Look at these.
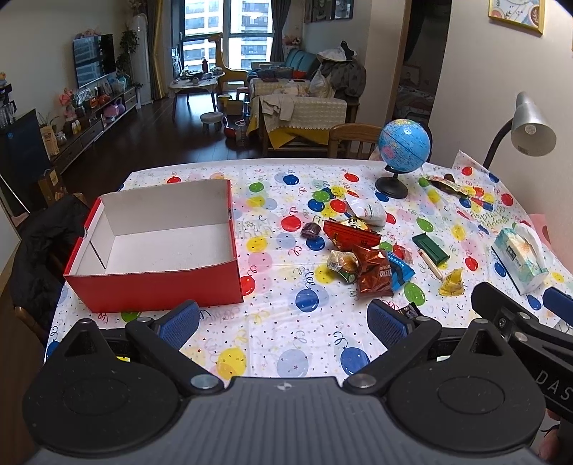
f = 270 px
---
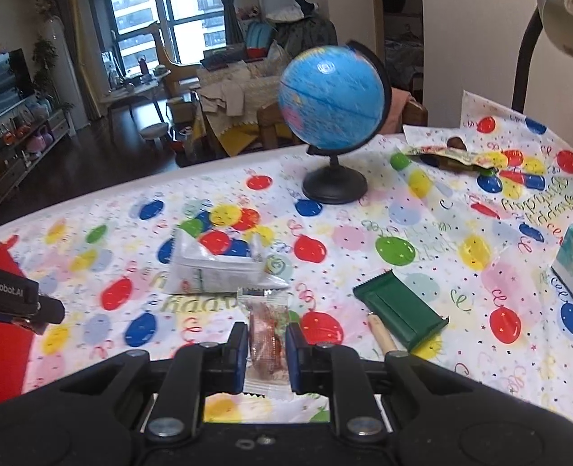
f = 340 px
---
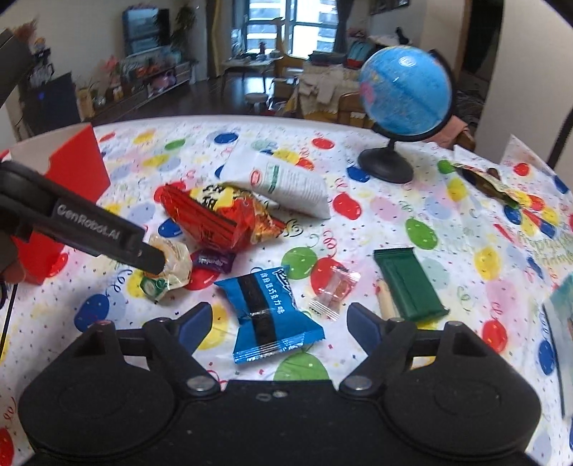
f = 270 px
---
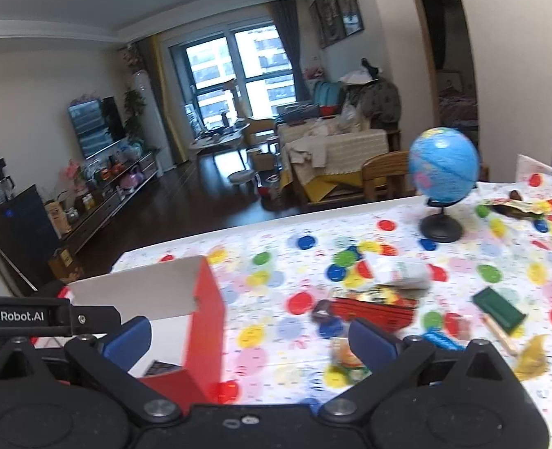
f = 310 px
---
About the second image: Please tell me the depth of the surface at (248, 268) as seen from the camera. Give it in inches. The surface at (248, 268) sits 12.9 inches from the camera.
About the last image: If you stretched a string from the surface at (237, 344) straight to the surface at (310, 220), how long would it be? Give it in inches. From the surface at (237, 344) to the surface at (310, 220) it is 14.4 inches.
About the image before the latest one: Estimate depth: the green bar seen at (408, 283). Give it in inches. The green bar seen at (408, 283) has a depth from the camera of 9.2 inches.
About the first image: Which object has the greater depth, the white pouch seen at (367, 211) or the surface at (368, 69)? Ranking the white pouch seen at (367, 211) and the surface at (368, 69) by depth, the farther comes out as the surface at (368, 69).
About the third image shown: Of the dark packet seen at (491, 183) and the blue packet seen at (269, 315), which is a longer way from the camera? Of the dark packet seen at (491, 183) and the blue packet seen at (269, 315), the more remote from the camera is the dark packet.
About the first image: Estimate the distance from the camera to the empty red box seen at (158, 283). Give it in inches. The scene depth at the empty red box seen at (158, 283) is 13.5 inches.
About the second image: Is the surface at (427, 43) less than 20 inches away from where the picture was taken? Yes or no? No
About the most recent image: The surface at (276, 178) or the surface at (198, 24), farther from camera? Comparing how far the surface at (276, 178) and the surface at (198, 24) are from the camera, the farther is the surface at (198, 24).
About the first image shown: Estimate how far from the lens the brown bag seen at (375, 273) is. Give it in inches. The photo places the brown bag seen at (375, 273) at a depth of 16.3 inches.
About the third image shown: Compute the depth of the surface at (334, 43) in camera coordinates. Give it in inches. From where the picture was taken, the surface at (334, 43) is about 140.1 inches away.
